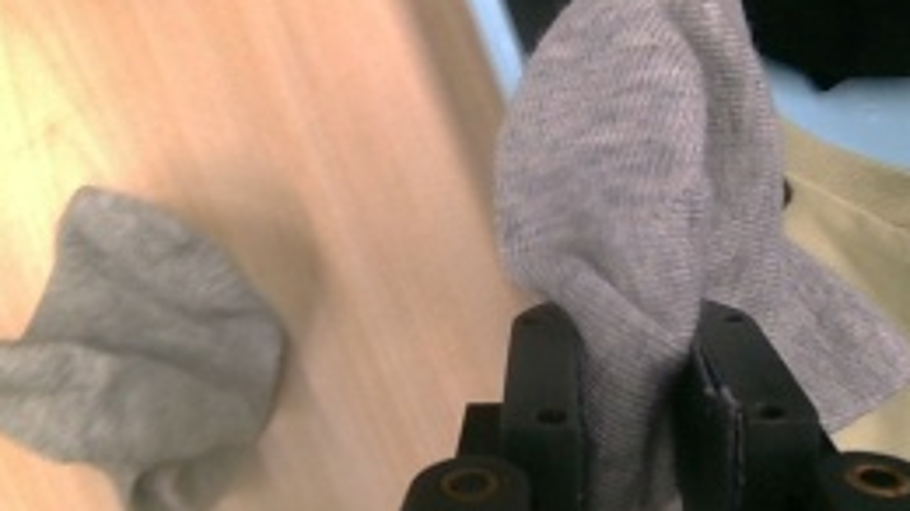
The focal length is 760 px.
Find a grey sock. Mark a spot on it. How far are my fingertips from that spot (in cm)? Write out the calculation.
Where the fingertips would meet: pixel (619, 362), depth ≈ 11.2 cm
Grey sock: pixel (131, 386), depth ≈ 19.8 cm
Ahead = object depth - fingertip depth = 19.8 - 11.2 = 8.6 cm
Right of the fingertips ≈ -12.1 cm
Down from the fingertips ≈ 1.2 cm
Straight-line distance = sqrt(ahead^2 + right^2 + down^2) = sqrt(8.6^2 + (-12.1)^2 + 1.2^2) = 14.9 cm
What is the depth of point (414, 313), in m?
0.237
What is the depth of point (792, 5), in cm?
21.9
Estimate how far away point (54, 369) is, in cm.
19.9
